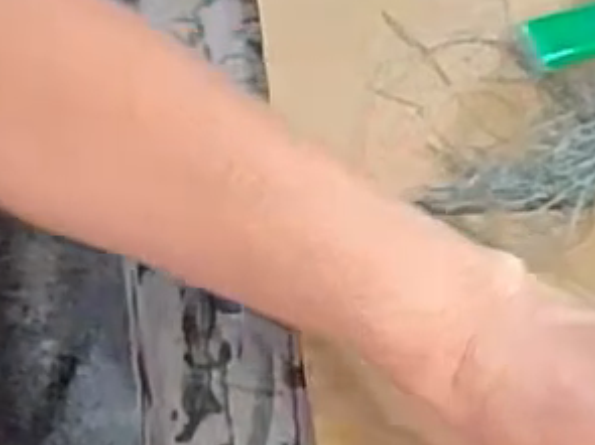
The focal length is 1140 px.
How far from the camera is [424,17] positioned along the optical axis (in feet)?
1.455

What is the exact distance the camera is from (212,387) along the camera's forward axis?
364mm

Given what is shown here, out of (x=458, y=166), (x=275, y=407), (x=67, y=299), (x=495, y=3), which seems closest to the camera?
(x=275, y=407)

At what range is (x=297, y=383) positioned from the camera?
1.211 ft

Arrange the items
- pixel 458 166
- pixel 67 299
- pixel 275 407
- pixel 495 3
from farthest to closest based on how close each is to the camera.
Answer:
pixel 67 299, pixel 495 3, pixel 458 166, pixel 275 407

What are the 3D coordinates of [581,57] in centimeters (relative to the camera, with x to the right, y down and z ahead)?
(10.8, -6.3, 43.3)

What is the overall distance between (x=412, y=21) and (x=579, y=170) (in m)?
0.090

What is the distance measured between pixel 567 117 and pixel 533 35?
37 millimetres

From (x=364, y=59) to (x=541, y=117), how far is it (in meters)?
0.070

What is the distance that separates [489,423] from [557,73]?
0.563 ft

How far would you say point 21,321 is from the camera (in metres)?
1.282

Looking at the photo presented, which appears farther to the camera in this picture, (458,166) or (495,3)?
(495,3)

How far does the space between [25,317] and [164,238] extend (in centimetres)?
99.2

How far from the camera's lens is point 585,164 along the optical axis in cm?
40.4

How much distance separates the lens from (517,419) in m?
0.299

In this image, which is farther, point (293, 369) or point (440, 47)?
point (440, 47)

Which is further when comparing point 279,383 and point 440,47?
point 440,47

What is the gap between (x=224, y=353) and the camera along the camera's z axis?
370 millimetres

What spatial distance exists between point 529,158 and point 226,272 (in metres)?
0.134

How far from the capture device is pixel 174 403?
36.4cm

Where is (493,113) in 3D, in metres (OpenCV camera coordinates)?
(0.072, -0.040, 0.420)

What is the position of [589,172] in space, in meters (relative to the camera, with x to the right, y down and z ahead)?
(0.104, -0.018, 0.403)

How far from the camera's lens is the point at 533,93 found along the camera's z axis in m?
0.424
